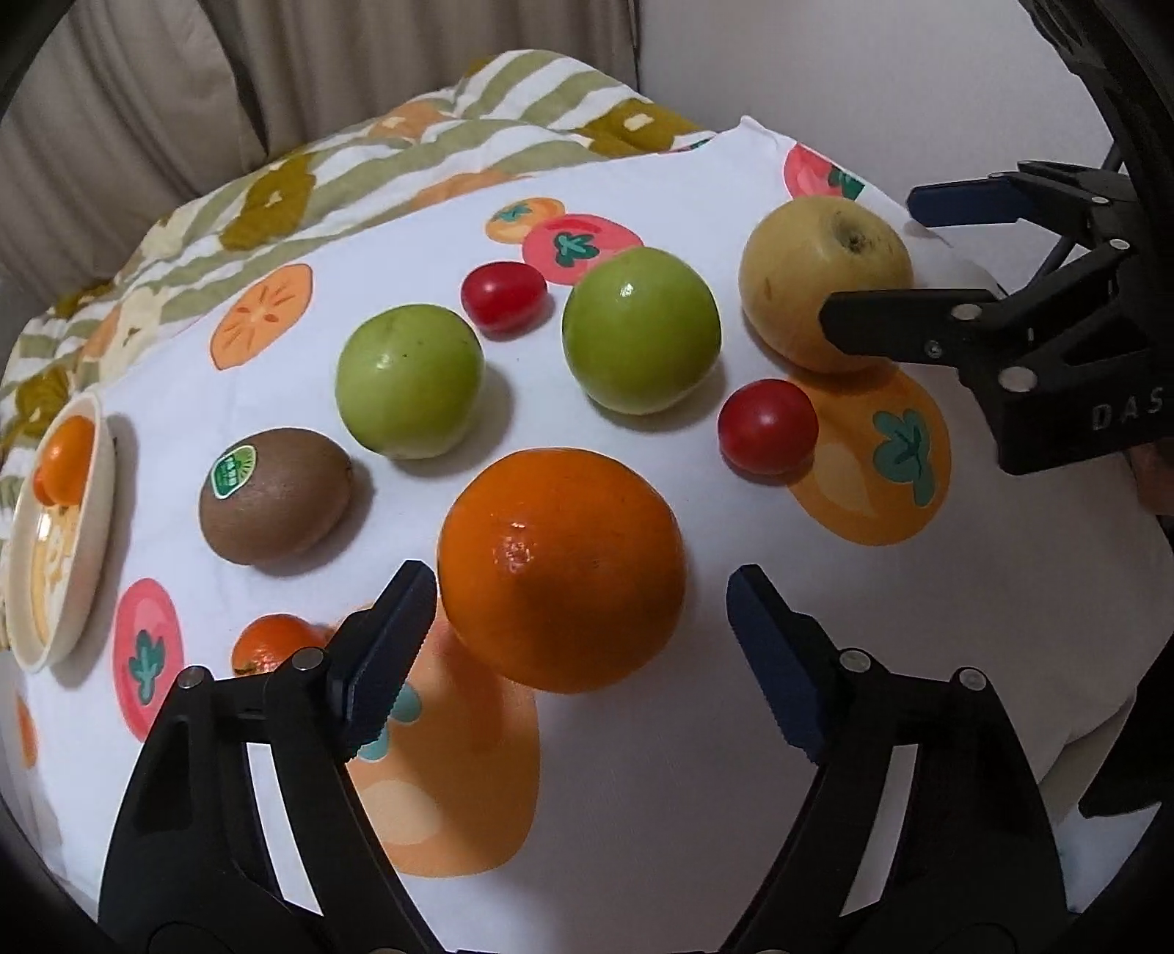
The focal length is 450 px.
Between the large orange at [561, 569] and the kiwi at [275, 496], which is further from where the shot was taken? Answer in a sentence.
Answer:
The kiwi, it's more distant.
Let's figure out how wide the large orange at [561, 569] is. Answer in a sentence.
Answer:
My estimate is 6 centimeters.
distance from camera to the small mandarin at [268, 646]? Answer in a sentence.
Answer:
It's about 10 centimeters away.
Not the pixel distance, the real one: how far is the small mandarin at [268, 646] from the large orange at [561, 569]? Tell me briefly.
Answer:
Looks like 10 centimeters.
